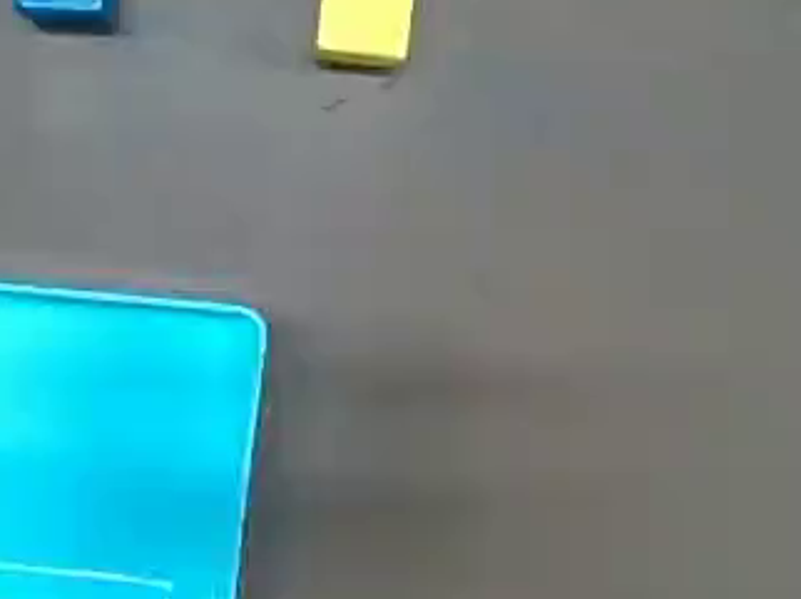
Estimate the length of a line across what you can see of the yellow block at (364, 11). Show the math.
Physical size ≈ 4.9 cm
Endpoints: (319, 8), (411, 16)
Apparent size = √((411 - 319)² + (16 - 8)²) = 92 px
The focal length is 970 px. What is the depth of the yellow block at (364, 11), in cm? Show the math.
Depth = focal length · physical size / apparent size = 970 · 4.9 / 92 = 51.7 cm
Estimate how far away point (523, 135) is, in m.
0.574
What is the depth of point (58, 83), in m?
0.567
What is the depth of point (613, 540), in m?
0.622
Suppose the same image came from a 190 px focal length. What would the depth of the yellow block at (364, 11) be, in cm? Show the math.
Depth = focal length · physical size / apparent size = 190 · 4.9 / 92 = 10.1 cm
